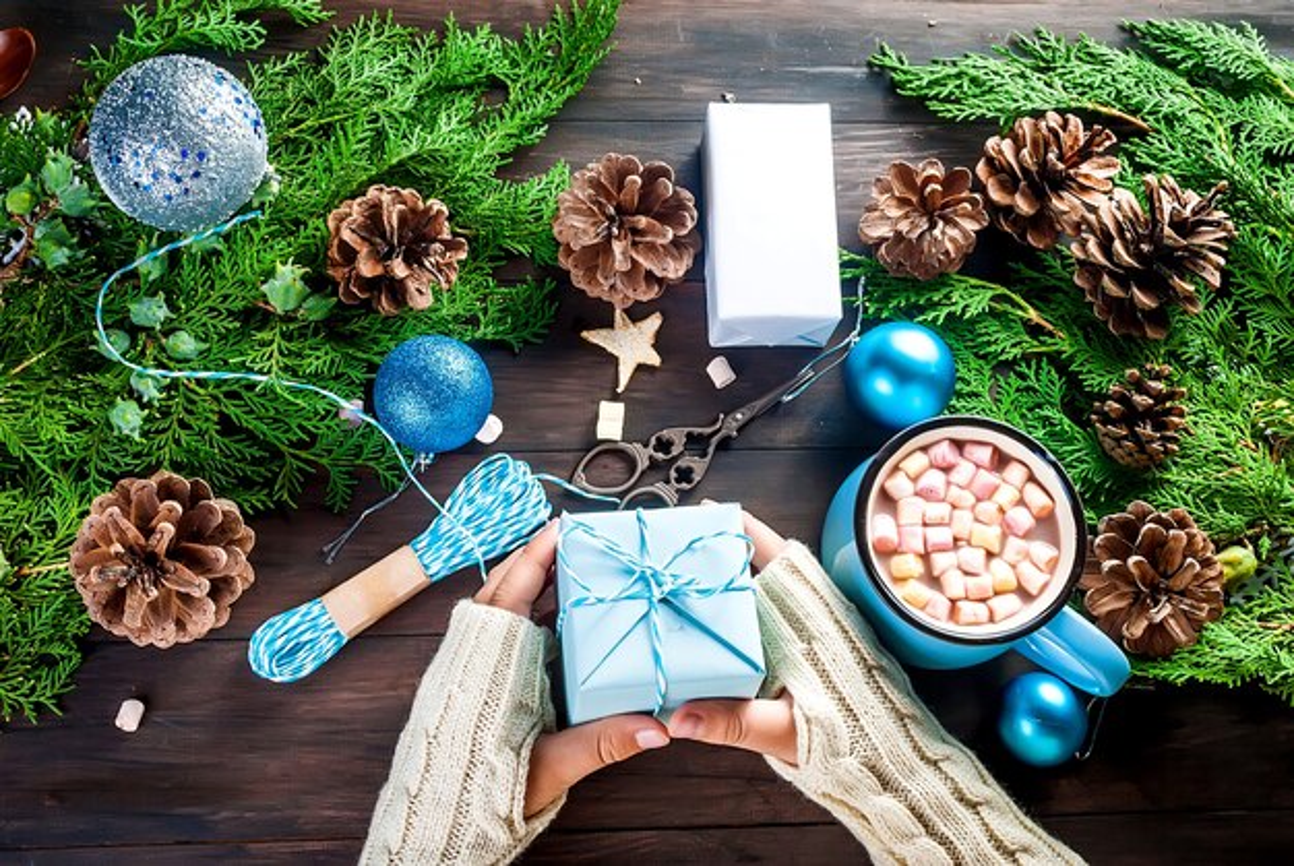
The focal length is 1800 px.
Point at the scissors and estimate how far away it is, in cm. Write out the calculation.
Pixel: (695, 441)
Endpoints: (590, 492), (856, 339)
Size in the image = √((856 − 590)² + (492 − 339)²) = 307 px
Real size ≈ 11.7 cm
Distance = focal length × real size / size in the image = 1800 × 11.7 / 307 = 68.6 cm
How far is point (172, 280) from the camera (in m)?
0.662
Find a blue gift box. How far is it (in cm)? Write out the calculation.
Pixel: (656, 610)
Endpoints: (598, 718), (710, 505)
Size in the image = √((710 − 598)² + (718 − 505)²) = 241 px
Real size ≈ 7.9 cm
Distance = focal length × real size / size in the image = 1800 × 7.9 / 241 = 59.0 cm
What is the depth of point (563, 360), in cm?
69.6
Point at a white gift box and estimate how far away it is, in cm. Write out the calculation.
Pixel: (769, 224)
Endpoints: (765, 104), (774, 344)
Size in the image = √((774 − 765)² + (344 − 104)²) = 240 px
Real size ≈ 8.9 cm
Distance = focal length × real size / size in the image = 1800 × 8.9 / 240 = 66.8 cm
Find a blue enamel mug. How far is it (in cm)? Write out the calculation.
Pixel: (976, 641)
Endpoints: (844, 482), (1127, 676)
Size in the image = √((1127 − 844)² + (676 − 482)²) = 343 px
Real size ≈ 12.0 cm
Distance = focal length × real size / size in the image = 1800 × 12.0 / 343 = 63.0 cm
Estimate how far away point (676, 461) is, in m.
0.689
